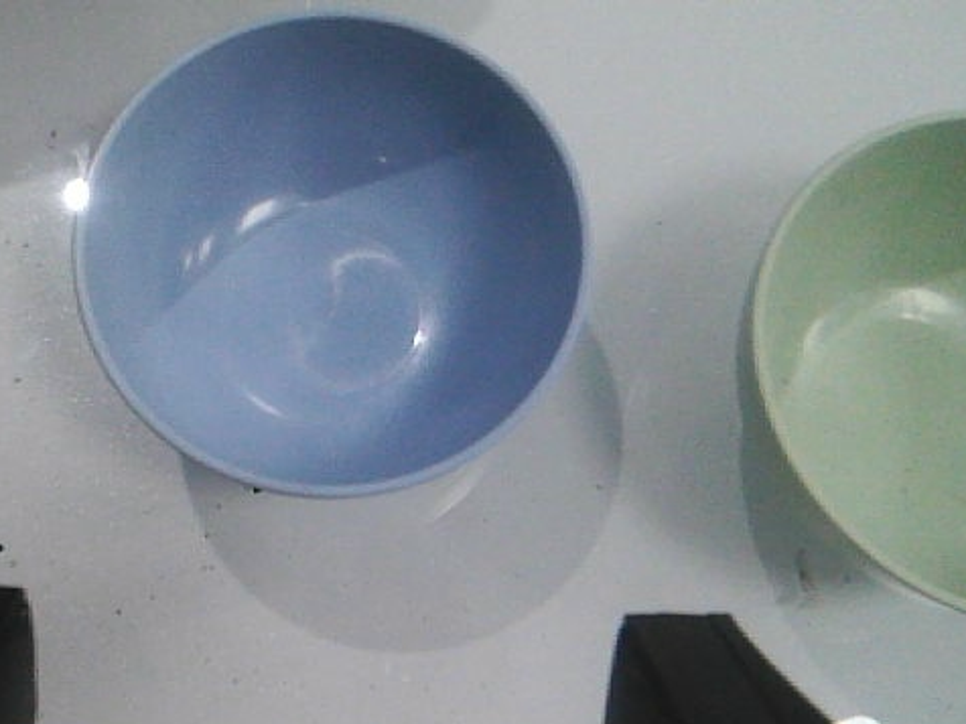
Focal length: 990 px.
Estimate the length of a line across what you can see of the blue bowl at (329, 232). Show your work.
True span ≈ 13.1 cm
Opposite edges: (76, 256), (585, 256)
Span in pixels = 585 - 76 = 509 px
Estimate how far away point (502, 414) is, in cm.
25.1
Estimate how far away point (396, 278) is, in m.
0.32
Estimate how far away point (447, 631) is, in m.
0.29
